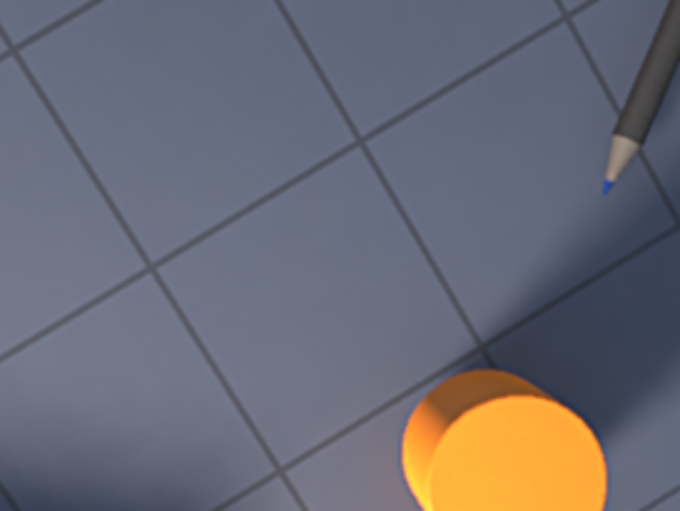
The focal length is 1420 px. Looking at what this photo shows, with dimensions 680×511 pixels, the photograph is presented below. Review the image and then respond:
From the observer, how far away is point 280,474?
32.7 cm

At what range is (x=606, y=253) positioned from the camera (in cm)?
33.0

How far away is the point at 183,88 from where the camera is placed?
32.1 centimetres

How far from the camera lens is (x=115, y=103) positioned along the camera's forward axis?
0.32m

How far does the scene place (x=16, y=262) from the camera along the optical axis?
0.32 metres

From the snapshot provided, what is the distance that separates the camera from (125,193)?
0.32 meters

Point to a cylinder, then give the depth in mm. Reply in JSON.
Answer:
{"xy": [504, 472], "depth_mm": 290}
